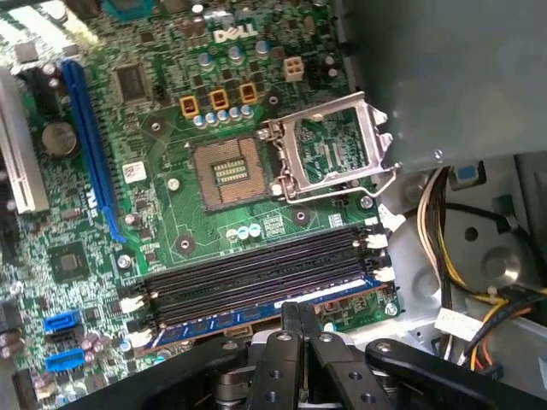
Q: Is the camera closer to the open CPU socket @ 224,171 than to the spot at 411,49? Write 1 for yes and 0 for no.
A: 0
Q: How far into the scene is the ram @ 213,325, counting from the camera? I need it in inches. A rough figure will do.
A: approximately 8 inches
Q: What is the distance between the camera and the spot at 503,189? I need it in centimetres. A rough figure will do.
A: approximately 23 centimetres
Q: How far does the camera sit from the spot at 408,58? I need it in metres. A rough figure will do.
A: approximately 0.16 metres
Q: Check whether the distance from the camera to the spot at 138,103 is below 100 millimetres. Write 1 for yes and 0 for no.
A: 0
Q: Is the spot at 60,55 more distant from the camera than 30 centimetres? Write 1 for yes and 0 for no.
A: 0
